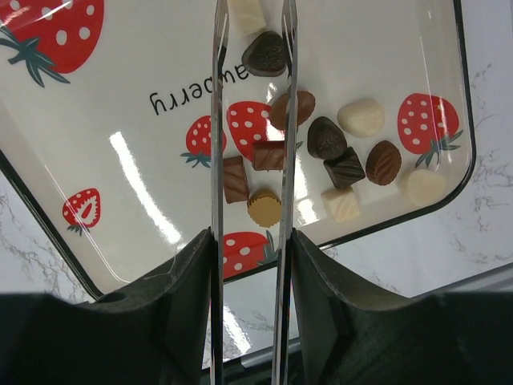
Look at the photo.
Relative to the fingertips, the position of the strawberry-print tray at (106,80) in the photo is higher.
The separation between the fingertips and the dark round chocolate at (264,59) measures 0.134 m.
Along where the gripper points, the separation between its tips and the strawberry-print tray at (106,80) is 0.134 m.
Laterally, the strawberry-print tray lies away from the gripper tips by 0.108 m left.
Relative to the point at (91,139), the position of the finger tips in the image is lower.
